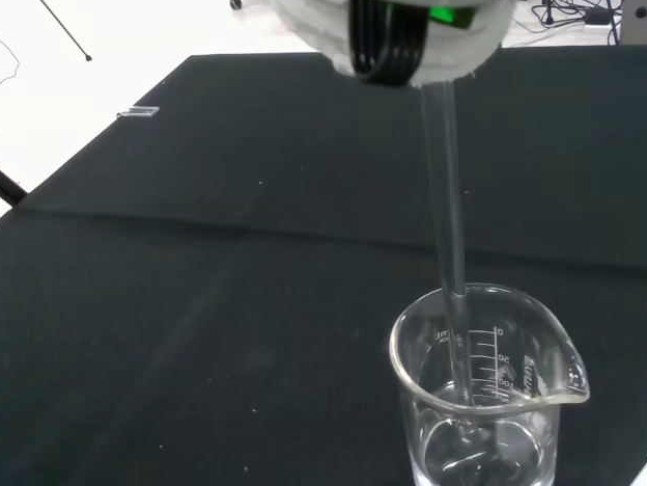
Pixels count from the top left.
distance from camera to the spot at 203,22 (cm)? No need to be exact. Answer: I'd estimate 315 centimetres.
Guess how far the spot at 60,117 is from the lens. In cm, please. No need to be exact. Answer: About 257 centimetres from the camera.
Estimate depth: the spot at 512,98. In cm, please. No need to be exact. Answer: Close to 59 centimetres.
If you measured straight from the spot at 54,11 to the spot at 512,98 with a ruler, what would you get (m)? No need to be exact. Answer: Approximately 3.76 metres.
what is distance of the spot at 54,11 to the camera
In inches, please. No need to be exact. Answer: Roughly 146 inches from the viewpoint.
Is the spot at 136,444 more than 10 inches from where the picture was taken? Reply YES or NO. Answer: YES
